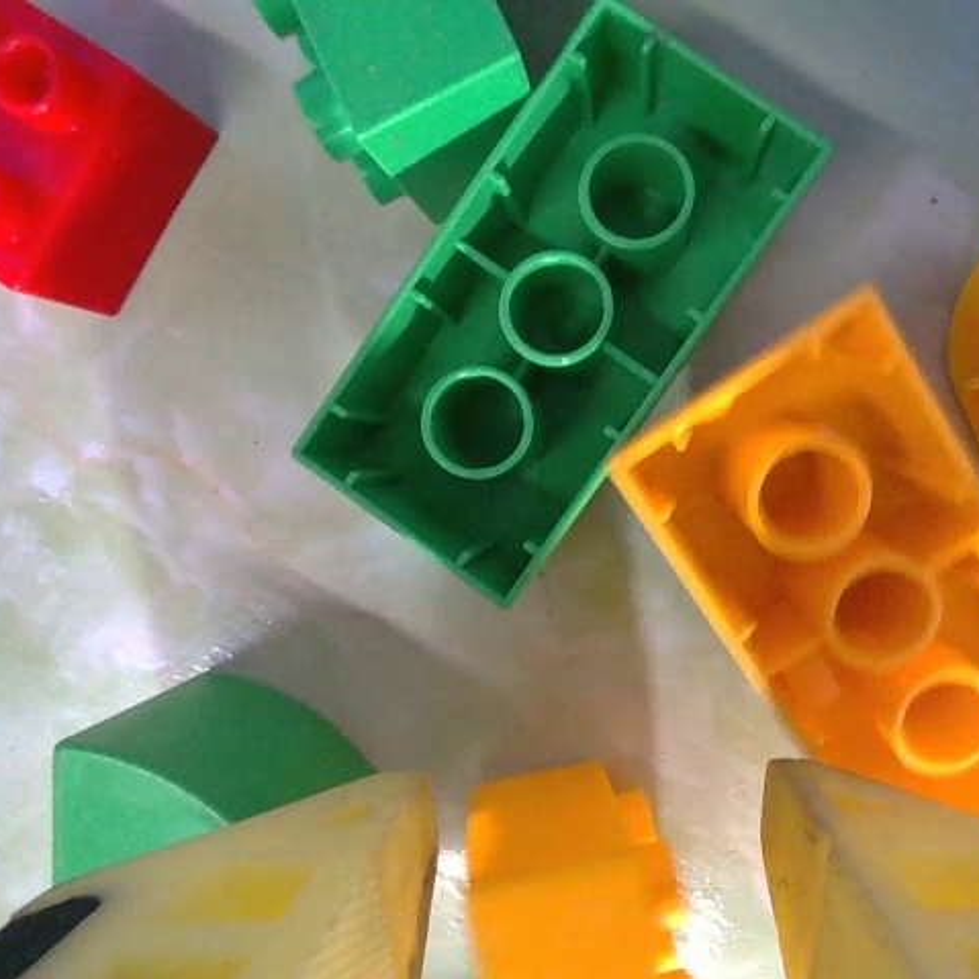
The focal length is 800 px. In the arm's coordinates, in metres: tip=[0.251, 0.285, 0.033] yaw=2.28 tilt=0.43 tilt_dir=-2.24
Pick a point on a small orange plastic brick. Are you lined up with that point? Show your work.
Small orange plastic brick: pixel (552, 865)
Going straight down, the gripper lands at: (611, 745)
Error right in the picture ≈ -0.006 m
Error up in the picture ≈ -0.008 m
Picture right, in the arm's axes = (cos(yaw), sin(yaw)) = (cos(2.28), sin(2.28)) = (-0.651, 0.759)
Picture up, in the arm's axes = (-sin(yaw), cos(yaw)) = (-0.759, -0.651)
Move = error right × picture right + error up × picture up = -0.006 × (-0.651, 0.759) + (-0.008) × (-0.759, -0.651) = (0.010, 0.001) m
Goal = tip + move = (0.251, 0.285) + (0.010, 0.001) = (0.261, 0.286) m
Distance to move = √(0.010² + 0.001²) = 0.010 m
Lined up (within 0.02 m)? 0.010 < 0.02, so yes
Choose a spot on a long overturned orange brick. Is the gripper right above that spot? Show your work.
Long overturned orange brick: pixel (865, 554)
Going straight down, the gripper lands at: (611, 745)
Error right in the picture ≈ 0.031 m
Error up in the picture ≈ 0.029 m
Picture right, in the arm's axes = (cos(yaw), sin(yaw)) = (cos(2.28), sin(2.28)) = (-0.651, 0.759)
Picture up, in the arm's axes = (-sin(yaw), cos(yaw)) = (-0.759, -0.651)
Move = error right × picture right + error up × picture up = 0.031 × (-0.651, 0.759) + 0.029 × (-0.759, -0.651) = (-0.042, 0.005) m
Goal = tip + move = (0.251, 0.285) + (-0.042, 0.005) = (0.209, 0.290) m
Distance to move = √((-0.042)² + 0.005²) = 0.042 m
Lined up (within 0.02 m)? 0.042 ≥ 0.02, so no
